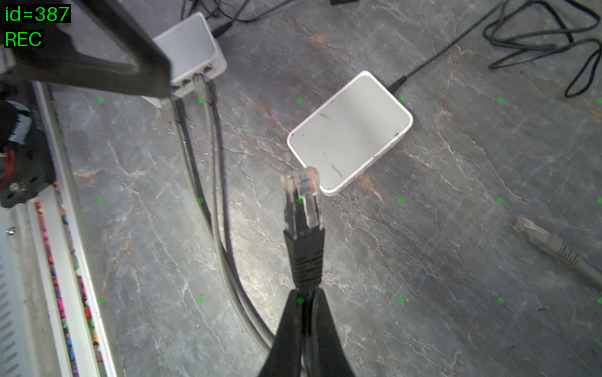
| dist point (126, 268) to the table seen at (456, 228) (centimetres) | 34 |
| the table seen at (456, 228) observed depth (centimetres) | 19 |
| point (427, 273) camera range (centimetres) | 18 |
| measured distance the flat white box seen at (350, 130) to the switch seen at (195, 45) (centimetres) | 21 |
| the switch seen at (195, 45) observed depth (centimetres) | 25 |
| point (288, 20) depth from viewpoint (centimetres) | 26 |
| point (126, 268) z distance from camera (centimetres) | 23 |
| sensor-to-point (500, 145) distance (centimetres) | 19 |
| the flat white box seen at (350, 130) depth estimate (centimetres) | 20 |
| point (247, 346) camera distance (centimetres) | 19 |
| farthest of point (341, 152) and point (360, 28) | point (360, 28) |
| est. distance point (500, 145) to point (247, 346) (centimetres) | 29 |
